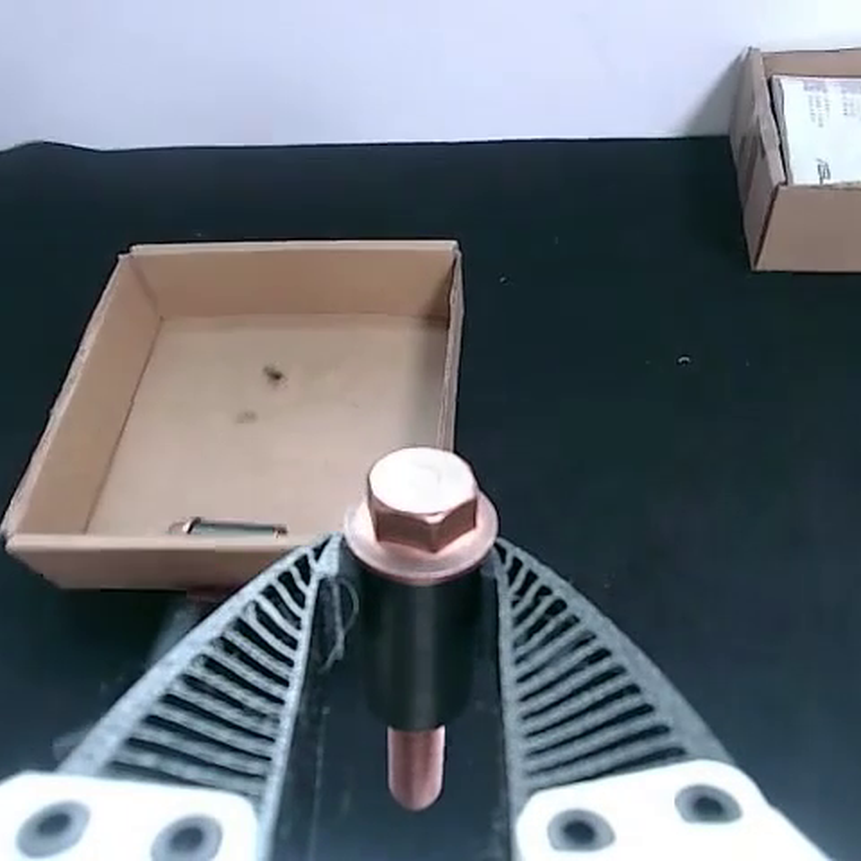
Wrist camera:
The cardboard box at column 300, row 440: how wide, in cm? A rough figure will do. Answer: Maybe 17 centimeters.
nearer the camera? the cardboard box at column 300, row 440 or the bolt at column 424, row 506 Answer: The bolt, it seems.
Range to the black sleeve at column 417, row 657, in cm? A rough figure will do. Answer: Maybe 12 centimeters.
